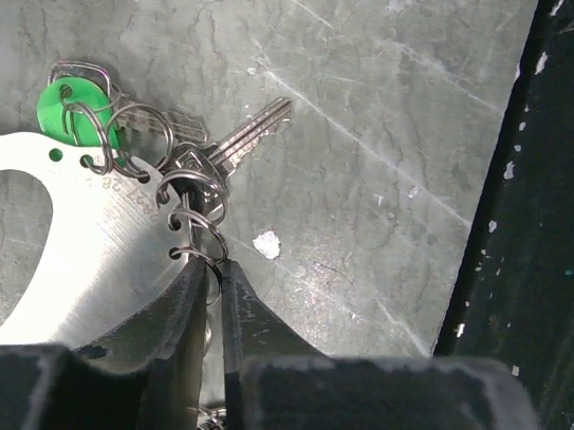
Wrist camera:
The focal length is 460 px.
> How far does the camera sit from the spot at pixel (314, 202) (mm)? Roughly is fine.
162
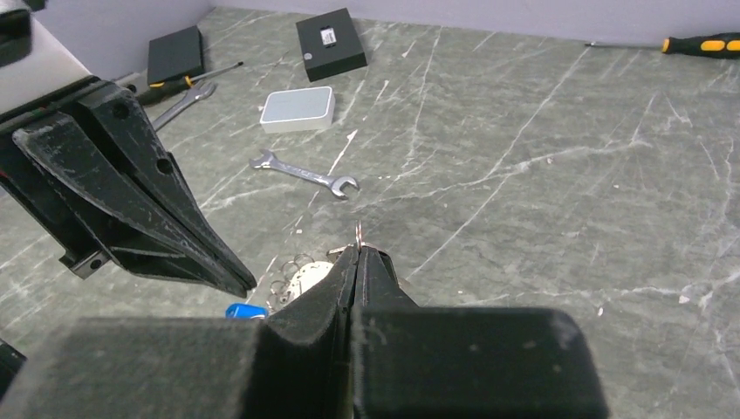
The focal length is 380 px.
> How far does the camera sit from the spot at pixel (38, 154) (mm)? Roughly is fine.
159
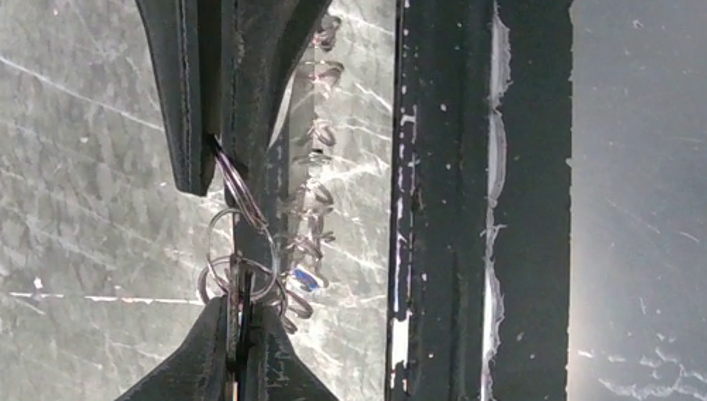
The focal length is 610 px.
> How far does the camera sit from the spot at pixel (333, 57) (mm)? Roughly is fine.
442
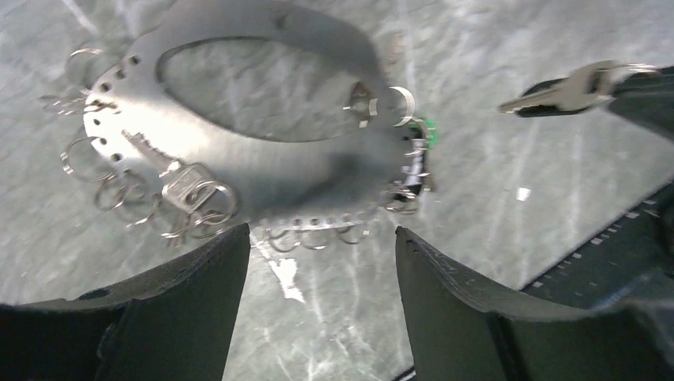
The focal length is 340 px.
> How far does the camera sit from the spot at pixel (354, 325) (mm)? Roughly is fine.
241
